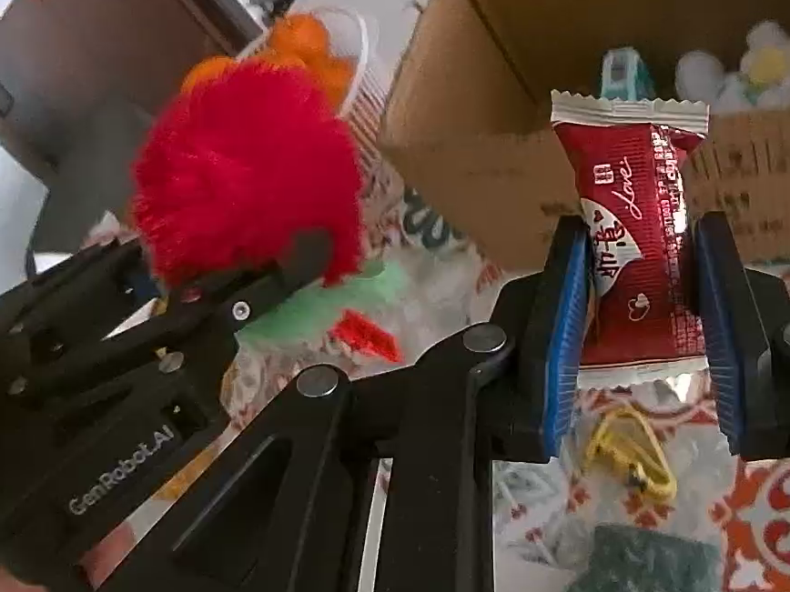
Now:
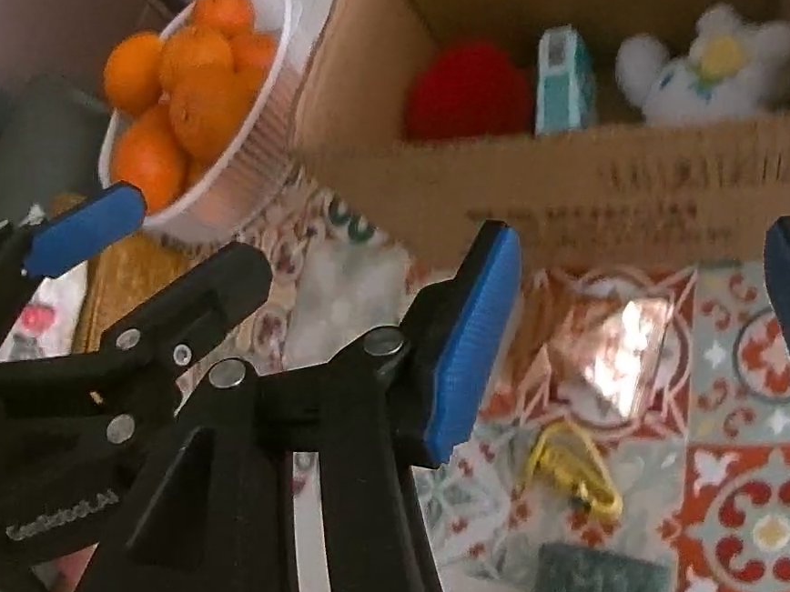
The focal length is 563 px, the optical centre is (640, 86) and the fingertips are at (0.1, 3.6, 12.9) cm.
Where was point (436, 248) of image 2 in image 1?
[506, 250]
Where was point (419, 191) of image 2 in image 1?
[500, 182]
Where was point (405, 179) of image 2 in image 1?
[488, 171]
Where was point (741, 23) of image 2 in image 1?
[785, 36]
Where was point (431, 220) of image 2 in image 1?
[509, 215]
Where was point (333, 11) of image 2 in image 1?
[416, 32]
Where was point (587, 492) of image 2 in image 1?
[643, 472]
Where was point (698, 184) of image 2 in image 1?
[749, 171]
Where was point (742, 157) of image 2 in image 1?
[786, 143]
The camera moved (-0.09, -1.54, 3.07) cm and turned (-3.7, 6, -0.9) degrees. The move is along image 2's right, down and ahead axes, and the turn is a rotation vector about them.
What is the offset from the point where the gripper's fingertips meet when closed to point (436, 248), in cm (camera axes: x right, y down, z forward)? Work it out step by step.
Match in image 1: (506, 250)
Lens distortion: too large to triangulate
Depth ≈ 28.7 cm
Right of the camera ≈ -11.2 cm
Down from the camera ≈ 9.0 cm
From the fingertips = (right, down, depth) - fingertips = (-11.2, 9.0, 28.7) - (0.1, 3.6, 12.9) = (-11.3, 5.4, 15.8) cm
Between the fingers? no
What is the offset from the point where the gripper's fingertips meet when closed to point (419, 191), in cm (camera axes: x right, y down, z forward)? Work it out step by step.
Match in image 1: (500, 182)
Lens distortion: too large to triangulate
Depth ≈ 22.3 cm
Right of the camera ≈ -9.4 cm
Down from the camera ≈ 4.5 cm
From the fingertips = (right, down, depth) - fingertips = (-9.4, 4.5, 22.3) - (0.1, 3.6, 12.9) = (-9.5, 0.9, 9.4) cm
Between the fingers? no
